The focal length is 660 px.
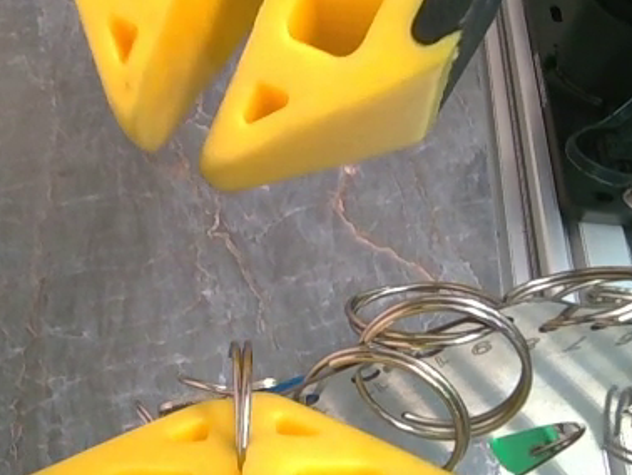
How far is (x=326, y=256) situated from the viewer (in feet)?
1.09

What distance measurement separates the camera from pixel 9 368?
0.29m

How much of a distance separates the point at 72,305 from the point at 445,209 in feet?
0.64

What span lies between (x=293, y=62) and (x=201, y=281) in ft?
0.79

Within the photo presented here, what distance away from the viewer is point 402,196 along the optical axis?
0.35 m

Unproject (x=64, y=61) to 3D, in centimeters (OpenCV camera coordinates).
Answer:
(-15.9, -11.2, 39.4)

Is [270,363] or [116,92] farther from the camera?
[270,363]

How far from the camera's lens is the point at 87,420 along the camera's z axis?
27.8cm

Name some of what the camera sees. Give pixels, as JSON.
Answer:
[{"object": "thin keyring", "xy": [241, 370]}, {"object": "keys", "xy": [532, 445]}]

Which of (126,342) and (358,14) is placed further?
(126,342)

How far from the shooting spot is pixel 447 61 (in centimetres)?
8.4

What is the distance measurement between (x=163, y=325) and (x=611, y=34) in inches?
10.50

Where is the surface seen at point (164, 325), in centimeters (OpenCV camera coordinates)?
(-7.1, 4.1, 30.5)

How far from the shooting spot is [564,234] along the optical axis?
350 millimetres

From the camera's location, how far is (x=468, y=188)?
0.36 metres

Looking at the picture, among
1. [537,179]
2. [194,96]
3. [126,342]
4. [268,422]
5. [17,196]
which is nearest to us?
[268,422]

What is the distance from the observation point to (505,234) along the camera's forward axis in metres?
0.35

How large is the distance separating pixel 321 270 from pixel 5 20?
0.28 m
